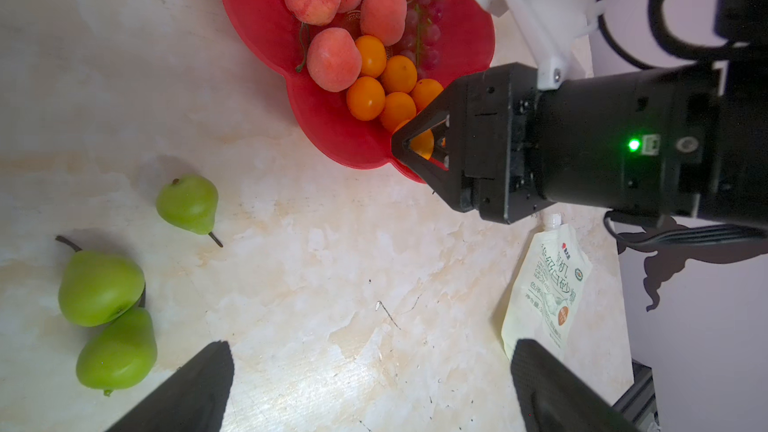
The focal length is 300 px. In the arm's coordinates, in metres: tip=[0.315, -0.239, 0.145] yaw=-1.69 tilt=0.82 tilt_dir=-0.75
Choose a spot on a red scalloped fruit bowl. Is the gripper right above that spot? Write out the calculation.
Red scalloped fruit bowl: at (252, 5)
Going straight down, the gripper lands at: (262, 299)
Gap right in the picture ~ -0.025 m
Gap up in the picture ~ 0.172 m
Picture right, in the arm's axes = (cos(yaw), sin(yaw)) = (cos(-1.69), sin(-1.69)) = (-0.119, -0.993)
Picture up, in the arm's axes = (-sin(yaw), cos(yaw)) = (0.993, -0.119)
Move = gap right * picture right + gap up * picture up = -0.025 * (-0.119, -0.993) + 0.172 * (0.993, -0.119) = (0.174, 0.004) m
Target = tip + move = (0.315, -0.239) + (0.174, 0.004) = (0.489, -0.235) m
Length of the move = sqrt(0.174**2 + 0.004**2) = 0.174 m
Lined up (within 0.02 m)? 0.174 >= 0.02, so no
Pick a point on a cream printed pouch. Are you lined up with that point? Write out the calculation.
Cream printed pouch: at (547, 292)
Going straight down, the gripper lands at: (262, 299)
Gap right in the picture ~ 0.346 m
Gap up in the picture ~ -0.024 m, ignoring height (the point only appears above the landing spot because of the viewpoint)
Picture right, in the arm's axes = (cos(yaw), sin(yaw)) = (cos(-1.69), sin(-1.69)) = (-0.119, -0.993)
Picture up, in the arm's axes = (-sin(yaw), cos(yaw)) = (0.993, -0.119)
Move = gap right * picture right + gap up * picture up = 0.346 * (-0.119, -0.993) + (-0.024) * (0.993, -0.119) = (-0.065, -0.341) m
Target = tip + move = (0.315, -0.239) + (-0.065, -0.341) = (0.250, -0.580) m
Length of the move = sqrt((-0.065)**2 + (-0.341)**2) = 0.347 m
Lined up (within 0.02 m)? 0.347 >= 0.02, so no
